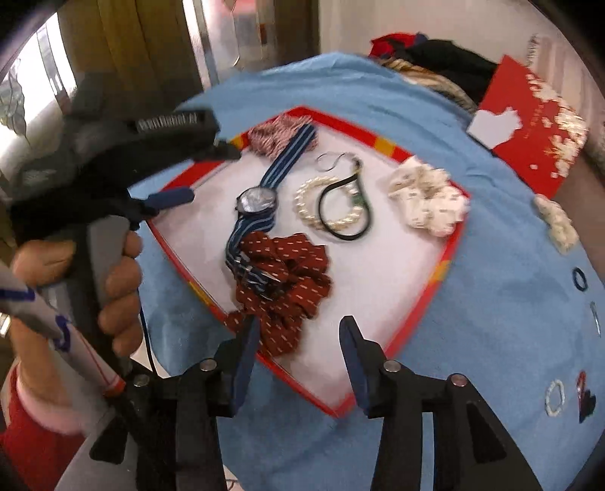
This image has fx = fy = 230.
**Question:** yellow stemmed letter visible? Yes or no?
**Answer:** No.

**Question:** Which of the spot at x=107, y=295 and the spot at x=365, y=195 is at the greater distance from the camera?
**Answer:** The spot at x=365, y=195.

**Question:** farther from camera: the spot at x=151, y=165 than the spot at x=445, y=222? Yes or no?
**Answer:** No.

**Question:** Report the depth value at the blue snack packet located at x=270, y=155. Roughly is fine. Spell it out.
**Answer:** Can't see any blue snack packet.

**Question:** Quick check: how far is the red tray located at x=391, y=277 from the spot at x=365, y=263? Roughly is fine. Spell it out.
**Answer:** Twenty-six millimetres.

